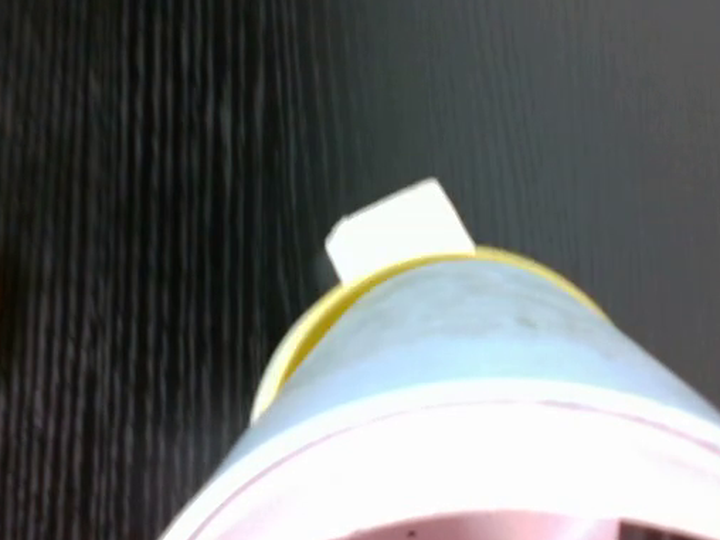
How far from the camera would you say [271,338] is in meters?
0.278

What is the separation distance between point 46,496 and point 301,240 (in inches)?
4.34

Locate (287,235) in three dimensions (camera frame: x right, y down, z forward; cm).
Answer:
(-2.4, -1.1, 28.6)

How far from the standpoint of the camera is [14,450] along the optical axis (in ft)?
0.844

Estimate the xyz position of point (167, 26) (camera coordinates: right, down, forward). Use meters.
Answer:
(-0.065, -0.082, 0.289)

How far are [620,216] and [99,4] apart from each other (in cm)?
19.6

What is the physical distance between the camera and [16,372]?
10.28 inches

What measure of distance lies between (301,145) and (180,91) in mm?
44

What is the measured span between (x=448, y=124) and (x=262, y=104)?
6.6cm

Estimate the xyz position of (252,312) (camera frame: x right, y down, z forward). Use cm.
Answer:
(-3.5, 1.4, 27.9)

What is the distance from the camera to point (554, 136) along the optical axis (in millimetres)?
314

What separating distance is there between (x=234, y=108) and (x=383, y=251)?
0.229 feet

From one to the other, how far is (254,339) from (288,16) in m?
0.114

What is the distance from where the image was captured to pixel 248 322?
278 millimetres

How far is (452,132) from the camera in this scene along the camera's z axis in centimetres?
30.5

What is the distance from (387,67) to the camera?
30.3 cm

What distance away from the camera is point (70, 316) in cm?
26.7

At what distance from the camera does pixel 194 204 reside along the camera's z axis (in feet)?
0.921
